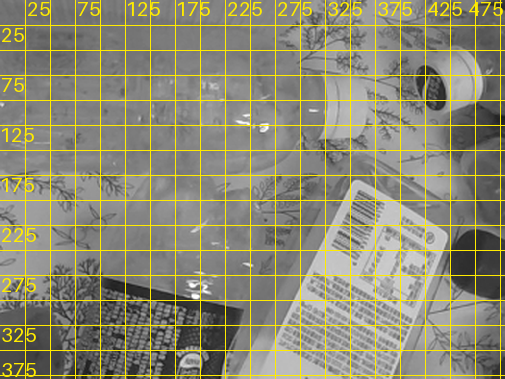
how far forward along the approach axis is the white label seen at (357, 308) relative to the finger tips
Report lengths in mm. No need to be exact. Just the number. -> 112
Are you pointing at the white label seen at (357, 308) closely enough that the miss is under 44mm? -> no
